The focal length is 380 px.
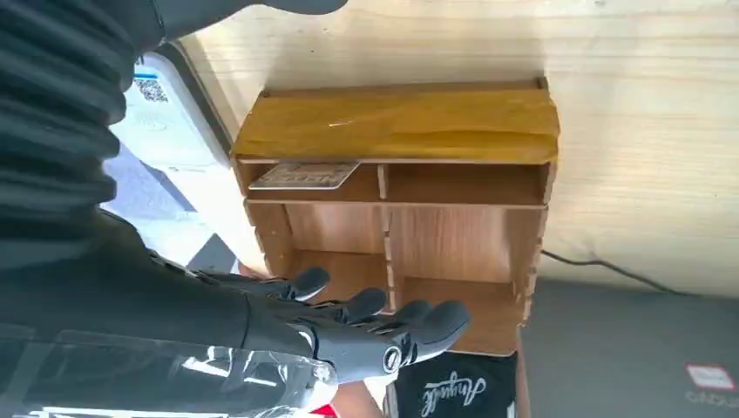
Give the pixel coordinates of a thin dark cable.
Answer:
[627,274]

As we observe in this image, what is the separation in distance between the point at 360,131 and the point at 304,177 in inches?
1.96

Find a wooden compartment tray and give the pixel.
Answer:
[397, 122]

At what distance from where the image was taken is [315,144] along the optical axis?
243 mm

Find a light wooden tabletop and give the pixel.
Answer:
(645,131)

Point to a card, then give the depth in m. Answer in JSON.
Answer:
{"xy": [303, 174], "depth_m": 0.228}

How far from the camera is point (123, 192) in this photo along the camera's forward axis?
6.589 ft

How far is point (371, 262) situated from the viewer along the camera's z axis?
0.33 meters

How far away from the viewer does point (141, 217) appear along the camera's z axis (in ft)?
7.38

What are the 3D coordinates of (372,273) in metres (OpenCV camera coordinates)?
(0.002, 0.053, 0.327)

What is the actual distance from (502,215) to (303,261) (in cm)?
17.8

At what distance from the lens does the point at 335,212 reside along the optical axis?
1.048 ft

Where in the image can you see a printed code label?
(152, 90)

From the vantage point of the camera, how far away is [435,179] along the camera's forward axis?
9.97 inches

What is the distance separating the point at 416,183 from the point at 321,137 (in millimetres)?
70

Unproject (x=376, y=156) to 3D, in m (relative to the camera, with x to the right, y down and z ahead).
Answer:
(0.004, -0.034, 0.233)

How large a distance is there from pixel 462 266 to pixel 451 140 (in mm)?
135

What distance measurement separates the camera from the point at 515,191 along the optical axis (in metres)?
0.24

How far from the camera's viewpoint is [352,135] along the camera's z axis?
24.3 centimetres
